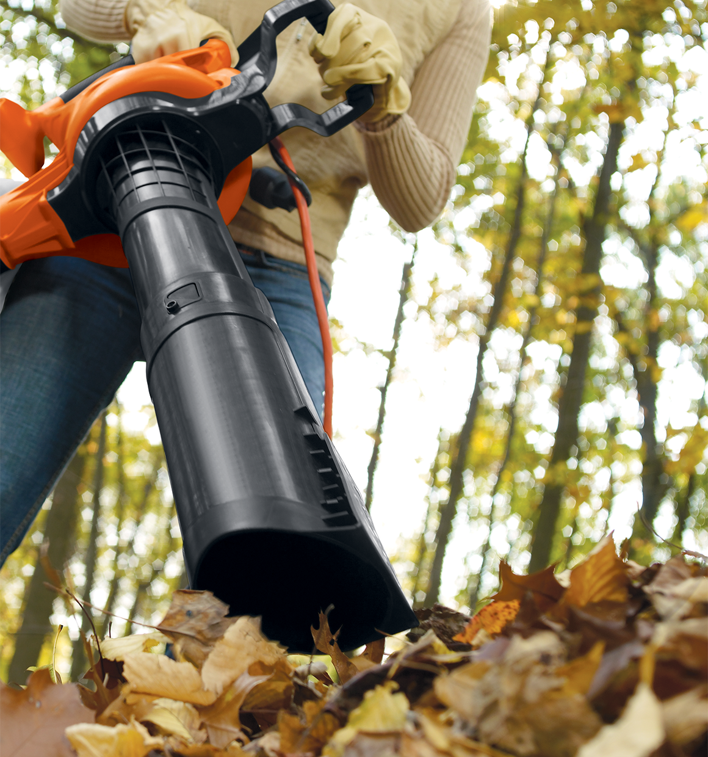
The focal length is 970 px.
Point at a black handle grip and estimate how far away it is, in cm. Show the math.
Pixel: (326, 118)
Edges: (273, 126), (373, 101)
Size in pixels = √((373 - 273)² + (126 - 101)²) = 103 px
True size ≈ 13.9 cm
Distance = focal length · true size / size in pixels = 970 · 13.9 / 103 = 130.9 cm
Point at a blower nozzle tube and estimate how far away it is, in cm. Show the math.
Pixel: (237, 410)
Edges: (127, 126), (343, 645)
Size in pixels = √((343 - 127)² + (645 - 126)²) = 562 px
True size ≈ 54.9 cm
Distance = focal length · true size / size in pixels = 970 · 54.9 / 562 = 94.8 cm
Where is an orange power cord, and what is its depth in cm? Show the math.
Pixel: (314, 282)
Edges: (277, 137), (329, 437)
Size in pixels = √((329 - 277)² + (437 - 137)²) = 304 px
True size ≈ 42.3 cm
Distance = focal length · true size / size in pixels = 970 · 42.3 / 304 = 135.0 cm
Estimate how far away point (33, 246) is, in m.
1.286
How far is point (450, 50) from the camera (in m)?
1.664
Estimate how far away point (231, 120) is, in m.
1.224
